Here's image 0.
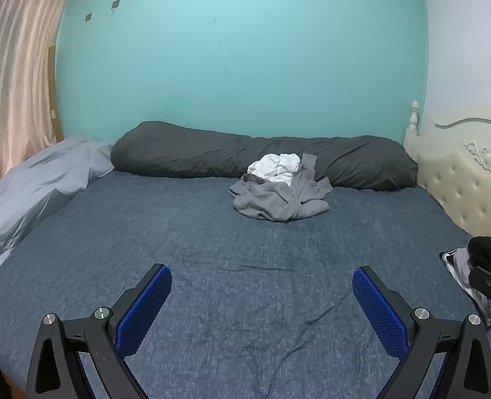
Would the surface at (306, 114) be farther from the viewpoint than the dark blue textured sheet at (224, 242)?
Yes
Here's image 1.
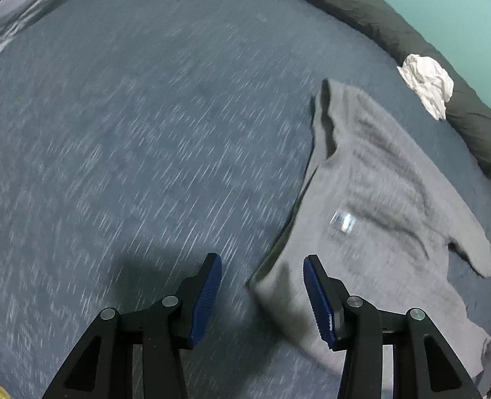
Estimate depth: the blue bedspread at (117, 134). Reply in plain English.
It's 16.4 cm away.
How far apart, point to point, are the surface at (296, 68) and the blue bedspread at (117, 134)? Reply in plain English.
About 27.6 cm.
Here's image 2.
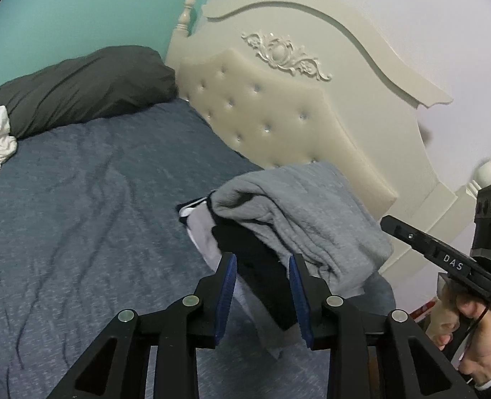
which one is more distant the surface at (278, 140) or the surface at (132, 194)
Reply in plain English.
That would be the surface at (278, 140).
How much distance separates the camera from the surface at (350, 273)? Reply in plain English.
Its depth is about 22.5 cm.
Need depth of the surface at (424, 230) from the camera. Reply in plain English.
Depth: 43.6 cm.
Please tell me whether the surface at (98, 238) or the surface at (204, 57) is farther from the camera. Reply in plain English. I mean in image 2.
That would be the surface at (204, 57).
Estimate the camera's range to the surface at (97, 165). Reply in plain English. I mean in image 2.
It's roughly 55.9 cm from the lens.
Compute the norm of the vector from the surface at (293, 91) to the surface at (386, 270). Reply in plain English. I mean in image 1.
Roughly 25.6 cm.
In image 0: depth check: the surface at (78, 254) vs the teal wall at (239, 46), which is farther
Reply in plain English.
The farther one is the teal wall at (239, 46).
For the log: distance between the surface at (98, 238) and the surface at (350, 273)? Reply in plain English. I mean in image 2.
Just about 49.6 cm.
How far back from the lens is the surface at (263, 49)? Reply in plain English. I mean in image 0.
Roughly 107.0 cm from the viewpoint.
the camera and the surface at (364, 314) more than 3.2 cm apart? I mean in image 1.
Yes
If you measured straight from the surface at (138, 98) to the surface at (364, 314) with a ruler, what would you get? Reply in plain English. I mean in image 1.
~24.0 cm
